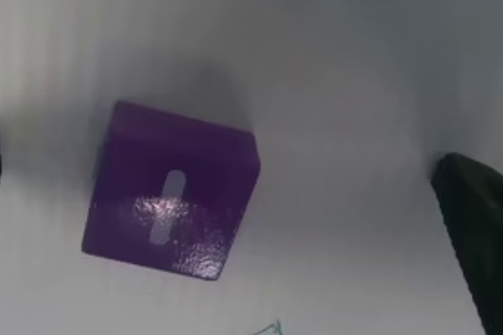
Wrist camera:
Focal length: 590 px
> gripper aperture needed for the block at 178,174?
2.9 centimetres.
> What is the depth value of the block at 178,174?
11.1 centimetres.
